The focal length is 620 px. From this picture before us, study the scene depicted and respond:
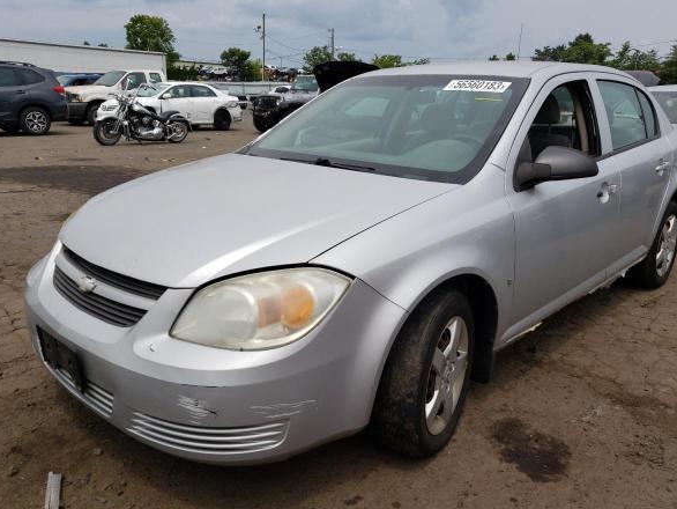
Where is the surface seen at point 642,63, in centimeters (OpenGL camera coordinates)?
(2834, 1780, -5733)

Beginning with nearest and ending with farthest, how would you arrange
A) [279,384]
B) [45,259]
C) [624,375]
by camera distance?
[279,384]
[45,259]
[624,375]

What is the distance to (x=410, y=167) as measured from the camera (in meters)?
2.83

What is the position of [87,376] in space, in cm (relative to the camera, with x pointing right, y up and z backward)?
(-88, -43, -219)

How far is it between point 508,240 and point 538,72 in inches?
41.7

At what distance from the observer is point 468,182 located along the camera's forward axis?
2.63m

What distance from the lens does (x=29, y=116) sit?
15.1 m

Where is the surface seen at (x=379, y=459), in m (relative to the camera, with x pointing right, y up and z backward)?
(0.16, -0.82, -2.49)

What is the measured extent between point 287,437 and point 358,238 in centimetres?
70

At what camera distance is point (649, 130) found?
13.9ft

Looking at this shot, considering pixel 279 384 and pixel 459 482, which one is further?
pixel 459 482

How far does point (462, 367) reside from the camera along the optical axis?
2652mm

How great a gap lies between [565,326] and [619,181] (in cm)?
99

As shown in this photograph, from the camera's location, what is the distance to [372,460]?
2481 millimetres

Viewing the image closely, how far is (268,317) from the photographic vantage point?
197 cm

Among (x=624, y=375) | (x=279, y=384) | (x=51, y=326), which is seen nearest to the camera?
(x=279, y=384)

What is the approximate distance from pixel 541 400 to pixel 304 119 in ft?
6.61

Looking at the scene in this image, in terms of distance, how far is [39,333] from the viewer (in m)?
2.47

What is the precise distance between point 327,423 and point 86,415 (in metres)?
1.25

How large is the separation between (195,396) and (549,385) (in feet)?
6.55

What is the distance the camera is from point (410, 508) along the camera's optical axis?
87.8 inches

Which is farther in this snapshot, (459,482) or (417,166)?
(417,166)

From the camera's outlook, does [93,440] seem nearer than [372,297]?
No
